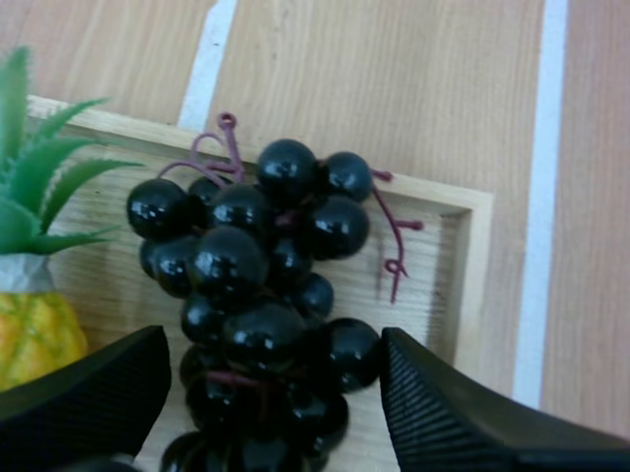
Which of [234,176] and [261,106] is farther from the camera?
[261,106]

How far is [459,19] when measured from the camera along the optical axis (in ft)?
0.610

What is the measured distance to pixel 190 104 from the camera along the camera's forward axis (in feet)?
0.565

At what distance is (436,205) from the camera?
0.494 ft

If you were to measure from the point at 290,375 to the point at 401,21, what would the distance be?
0.562 ft

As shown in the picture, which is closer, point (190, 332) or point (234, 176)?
point (190, 332)

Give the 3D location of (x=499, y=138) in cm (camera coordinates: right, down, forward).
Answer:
(8.5, -4.8, 17.8)

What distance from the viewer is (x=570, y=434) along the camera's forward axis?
2.18 inches

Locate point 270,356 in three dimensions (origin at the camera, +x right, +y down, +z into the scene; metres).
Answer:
(-0.012, 0.029, 0.094)

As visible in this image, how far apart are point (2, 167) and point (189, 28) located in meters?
0.109

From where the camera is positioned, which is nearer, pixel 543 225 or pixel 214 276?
pixel 214 276

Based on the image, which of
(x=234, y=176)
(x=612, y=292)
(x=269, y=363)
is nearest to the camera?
(x=269, y=363)

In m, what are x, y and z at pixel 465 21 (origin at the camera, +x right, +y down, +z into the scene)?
(0.073, -0.108, 0.186)

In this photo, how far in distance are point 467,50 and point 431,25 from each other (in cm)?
2.1

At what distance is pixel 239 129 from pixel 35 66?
9.7 centimetres

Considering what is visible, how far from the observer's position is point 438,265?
0.159 meters

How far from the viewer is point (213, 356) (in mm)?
107

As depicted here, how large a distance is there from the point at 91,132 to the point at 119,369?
101 mm

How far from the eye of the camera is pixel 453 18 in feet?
0.609

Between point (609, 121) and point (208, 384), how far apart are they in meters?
0.211

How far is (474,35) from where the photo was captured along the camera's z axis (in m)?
0.185

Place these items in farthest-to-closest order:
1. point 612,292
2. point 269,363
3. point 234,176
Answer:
1. point 612,292
2. point 234,176
3. point 269,363

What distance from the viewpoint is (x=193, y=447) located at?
0.332 feet
